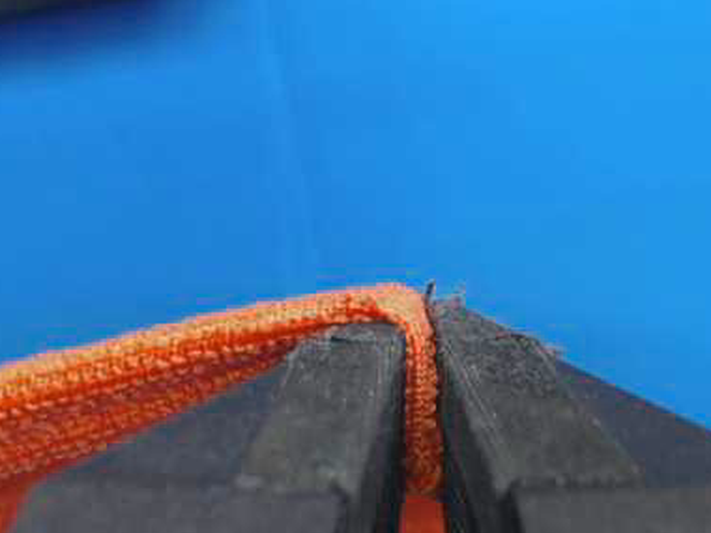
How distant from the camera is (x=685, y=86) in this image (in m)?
0.333

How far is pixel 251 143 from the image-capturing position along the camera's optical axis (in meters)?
0.343

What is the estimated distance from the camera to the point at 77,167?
34.6 cm

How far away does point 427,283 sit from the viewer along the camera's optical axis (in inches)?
12.16

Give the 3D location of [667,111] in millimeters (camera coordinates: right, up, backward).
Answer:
(87, 43, -329)

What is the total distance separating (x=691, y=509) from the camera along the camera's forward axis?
0.250ft

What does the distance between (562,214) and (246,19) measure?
0.399 ft

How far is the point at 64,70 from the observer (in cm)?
36.9

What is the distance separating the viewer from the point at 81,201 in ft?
1.111

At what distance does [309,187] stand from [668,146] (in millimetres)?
99

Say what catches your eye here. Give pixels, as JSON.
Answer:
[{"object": "orange towel", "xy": [34, 408]}]

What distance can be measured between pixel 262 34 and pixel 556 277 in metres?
0.125

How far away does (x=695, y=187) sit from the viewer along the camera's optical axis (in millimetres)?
314

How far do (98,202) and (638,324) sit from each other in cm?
15.3

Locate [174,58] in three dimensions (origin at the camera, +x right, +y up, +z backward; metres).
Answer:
(-0.055, 0.063, -0.365)
